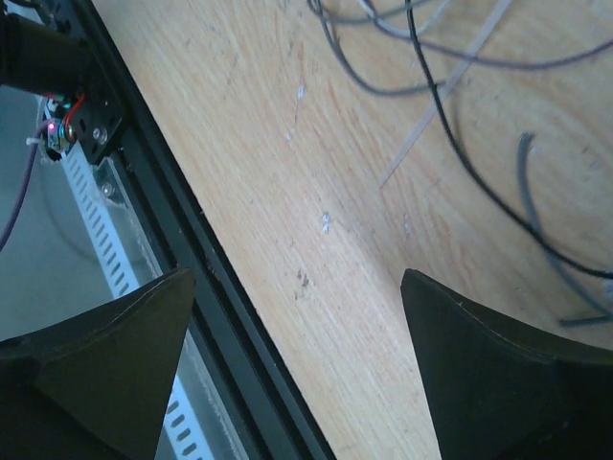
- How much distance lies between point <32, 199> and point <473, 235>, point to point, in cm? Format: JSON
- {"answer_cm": 49.0}
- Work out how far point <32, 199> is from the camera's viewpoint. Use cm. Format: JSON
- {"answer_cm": 44.5}
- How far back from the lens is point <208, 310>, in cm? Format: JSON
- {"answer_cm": 27.6}
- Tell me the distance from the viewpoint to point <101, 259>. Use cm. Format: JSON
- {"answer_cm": 35.3}
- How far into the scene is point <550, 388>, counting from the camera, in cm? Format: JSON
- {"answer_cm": 6.2}
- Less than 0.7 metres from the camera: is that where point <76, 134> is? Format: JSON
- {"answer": true}
